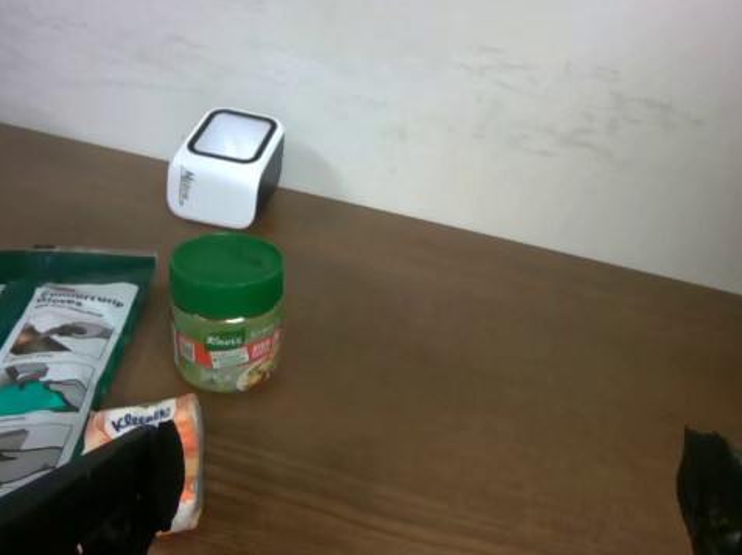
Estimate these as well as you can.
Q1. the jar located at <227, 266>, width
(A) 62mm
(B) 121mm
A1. (A)

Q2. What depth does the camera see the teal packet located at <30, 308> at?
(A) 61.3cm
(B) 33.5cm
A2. (B)

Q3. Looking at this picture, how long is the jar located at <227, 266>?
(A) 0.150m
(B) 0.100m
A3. (B)

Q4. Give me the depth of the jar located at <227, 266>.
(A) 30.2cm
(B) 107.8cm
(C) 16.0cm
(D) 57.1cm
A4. (A)

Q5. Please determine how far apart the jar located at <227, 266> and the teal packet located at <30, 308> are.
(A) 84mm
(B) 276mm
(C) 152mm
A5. (C)

